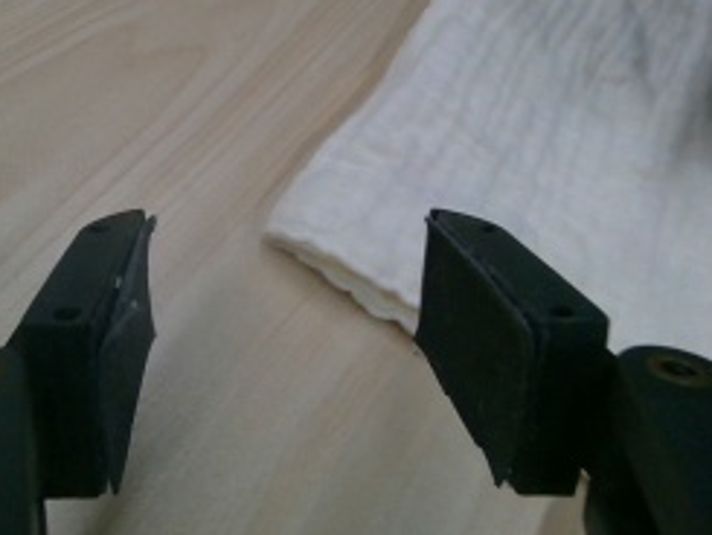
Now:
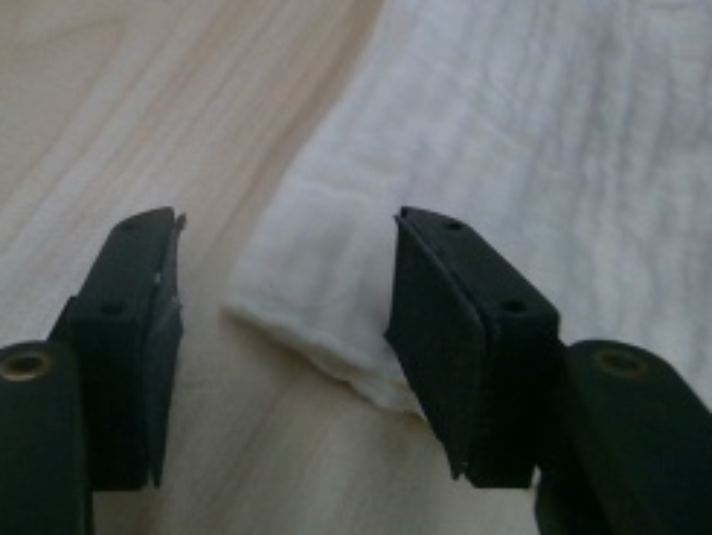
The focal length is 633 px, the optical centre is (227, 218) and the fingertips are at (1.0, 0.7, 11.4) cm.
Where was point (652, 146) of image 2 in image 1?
[592, 171]
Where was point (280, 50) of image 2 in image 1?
[316, 76]
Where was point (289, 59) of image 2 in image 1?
[322, 81]
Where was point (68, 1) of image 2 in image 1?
[168, 32]
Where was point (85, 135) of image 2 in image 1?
[174, 121]
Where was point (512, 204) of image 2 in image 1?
[478, 191]
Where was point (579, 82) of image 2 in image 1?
[539, 120]
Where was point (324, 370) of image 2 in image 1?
[332, 281]
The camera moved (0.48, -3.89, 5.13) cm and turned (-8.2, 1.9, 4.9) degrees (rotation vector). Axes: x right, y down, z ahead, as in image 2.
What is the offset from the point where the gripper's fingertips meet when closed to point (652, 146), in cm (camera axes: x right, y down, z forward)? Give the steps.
Same point in image 1: (592, 171)
Lens distortion: small
Corrected for the turn = (592, 171) rotated by (8.2, -1.9, -4.9) degrees = (564, 49)
Disparity in y = 49 − 146 = -97 px
Pixels from centre = 49 − 218 = -169 px
Depth = (focal length × move down − pixels from centre × move ahead) / disparity = (633 × (-3.89) − (-169) × 5.13) / (-97) = (-2462.37 − (-866.97)) / (-97) = -1595.4 / (-97) = 16.4 cm
Right of the camera = (x − centre x) × depth / focal length = (652 − 227) × 16.4 / 633 = 11.0 cm
Down from the camera = (y − centre y) × depth / focal length = (146 − 218) × 16.4 / 633 = -1.9 cm
Offset = (right, down, depth) − fingertips = (11.0, -1.9, 16.4) − (1.0, 0.7, 11.4) = (10.0, -2.6, 5.0) cm
Would closing now pinch that exact spot? no
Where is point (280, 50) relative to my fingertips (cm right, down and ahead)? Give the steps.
Same point in image 1: (316, 76)
Lens distortion: small
Corrected for the turn = (316, 76) rotated by (8.2, -1.9, -4.9) degrees = (281, -29)
Disparity in y = -29 − 50 = -79 px
Pixels from centre = -29 − 218 = -247 px
Depth = (focal length × move down − pixels from centre × move ahead) / disparity = (633 × (-3.89) − (-247) × 5.13) / (-79) = (-2462.37 − (-1267.11)) / (-79) = -1195.26 / (-79) = 15.1 cm
Right of the camera = (x − centre x) × depth / focal length = (280 − 227) × 15.1 / 633 = 1.3 cm
Down from the camera = (y − centre y) × depth / focal length = (50 − 218) × 15.1 / 633 = -4.0 cm
Offset = (right, down, depth) − fingertips = (1.3, -4.0, 15.1) − (1.0, 0.7, 11.4) = (0.3, -4.7, 3.7) cm
Would closing now pinch that exact spot? no
